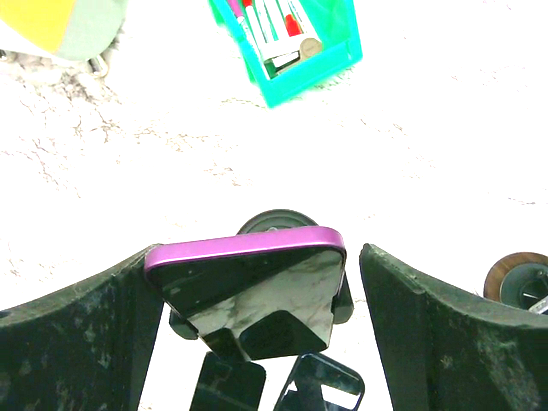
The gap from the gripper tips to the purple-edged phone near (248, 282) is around 1.0 inches.
